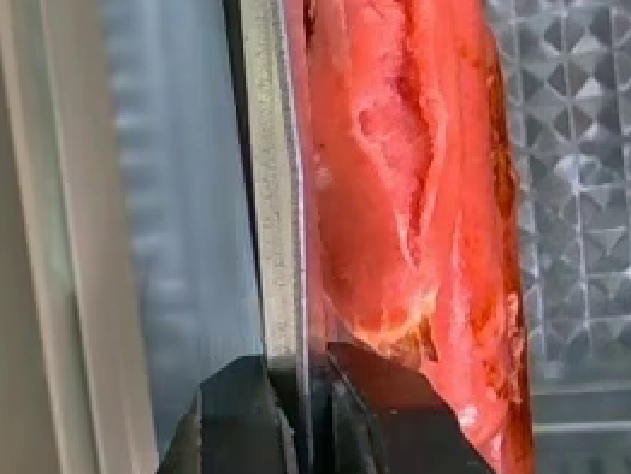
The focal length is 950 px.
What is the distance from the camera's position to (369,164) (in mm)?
97

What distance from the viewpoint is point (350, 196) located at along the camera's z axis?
0.097 meters

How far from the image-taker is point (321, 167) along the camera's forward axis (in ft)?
0.311

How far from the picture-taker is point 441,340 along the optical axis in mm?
106

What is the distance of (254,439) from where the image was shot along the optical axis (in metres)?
0.075

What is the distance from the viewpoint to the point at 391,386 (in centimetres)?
8.2

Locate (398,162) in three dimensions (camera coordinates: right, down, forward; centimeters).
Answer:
(0.8, -0.7, 9.8)

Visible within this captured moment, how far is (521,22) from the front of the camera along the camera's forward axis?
324 mm

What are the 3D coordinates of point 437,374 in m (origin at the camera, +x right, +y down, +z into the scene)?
(0.013, 0.015, 0.108)

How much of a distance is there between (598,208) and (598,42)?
0.053 m

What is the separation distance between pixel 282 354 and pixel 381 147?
0.97 inches

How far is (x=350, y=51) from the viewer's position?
0.095 metres

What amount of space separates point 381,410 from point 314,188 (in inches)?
0.95

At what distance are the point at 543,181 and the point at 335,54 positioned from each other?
0.242m

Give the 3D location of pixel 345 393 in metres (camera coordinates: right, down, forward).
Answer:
(0.002, 0.013, 0.081)

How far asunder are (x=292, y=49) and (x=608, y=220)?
0.833 feet

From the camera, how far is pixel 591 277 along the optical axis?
1.071 ft
